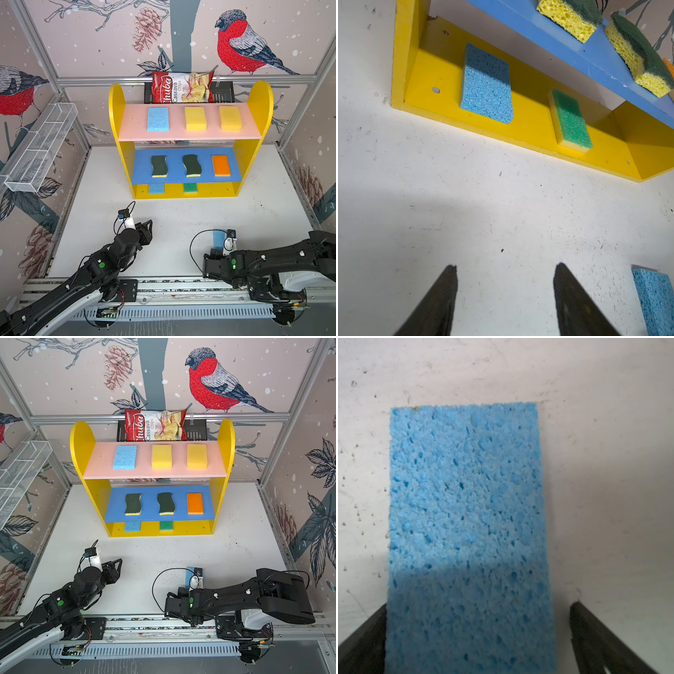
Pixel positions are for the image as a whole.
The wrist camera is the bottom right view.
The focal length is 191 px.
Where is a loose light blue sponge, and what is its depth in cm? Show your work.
Position in the image: (467, 513)
Opposite edges: (390, 539), (546, 539)
Apparent span = 546 − 390 = 156 px
Real span ≈ 7.1 cm
Depth = focal length × real span ÷ apparent span = 191 × 7.1 ÷ 156 = 8.7 cm
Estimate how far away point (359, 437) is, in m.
0.109
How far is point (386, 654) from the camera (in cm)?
8.0
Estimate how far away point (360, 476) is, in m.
0.107
